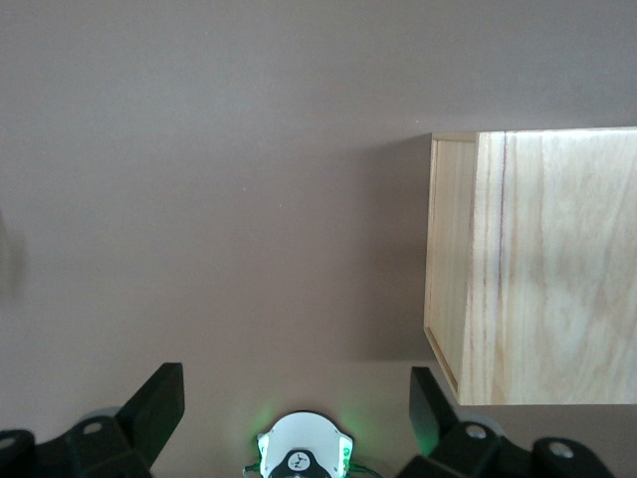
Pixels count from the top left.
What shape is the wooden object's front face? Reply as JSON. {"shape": "rectangular"}
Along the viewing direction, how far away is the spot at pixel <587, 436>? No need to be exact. 75 cm
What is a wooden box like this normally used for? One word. Storage
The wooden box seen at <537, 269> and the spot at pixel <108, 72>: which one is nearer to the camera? the wooden box seen at <537, 269>
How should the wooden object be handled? Grip it firmly but gently so the wood isn't scratched or dented.
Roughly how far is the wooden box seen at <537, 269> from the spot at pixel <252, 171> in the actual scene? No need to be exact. 44 cm
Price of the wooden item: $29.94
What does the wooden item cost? It costs $29.94
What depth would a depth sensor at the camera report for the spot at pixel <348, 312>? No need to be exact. 70 cm
